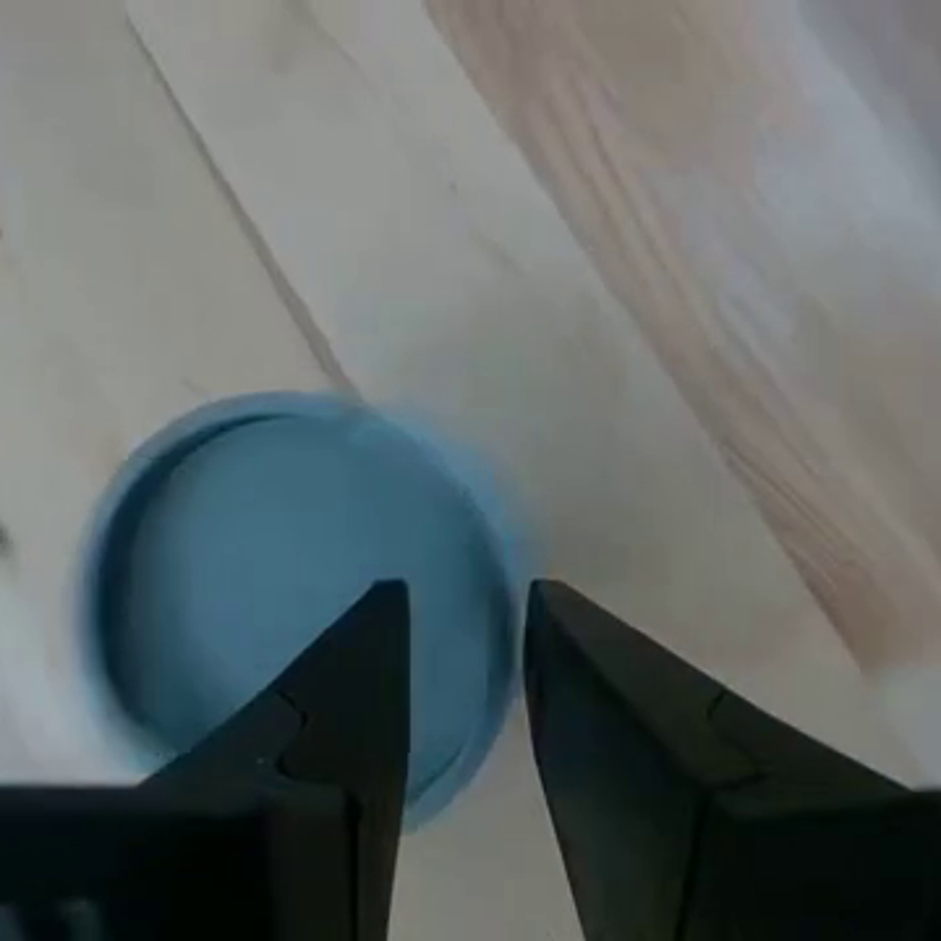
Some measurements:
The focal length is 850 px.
Operator: how far is the flat blue salmon can at [288, 589] off the gripper centerline, left or right?
[A] left: 3 centimeters
[B] right: 3 centimeters
Robot: A
